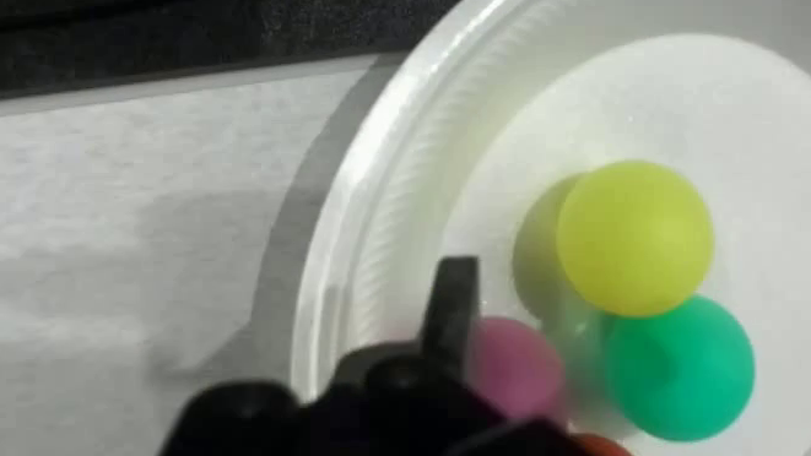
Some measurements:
### Suppose the frame were flipped horizontally; would the green ball near (676, 354) then be leftward of the purple ball near (512, 358)?
yes

### Suppose another picture is butted against this photo's right edge. Is the green ball near (676, 354) nearer that shared border than the opposite edge?
yes

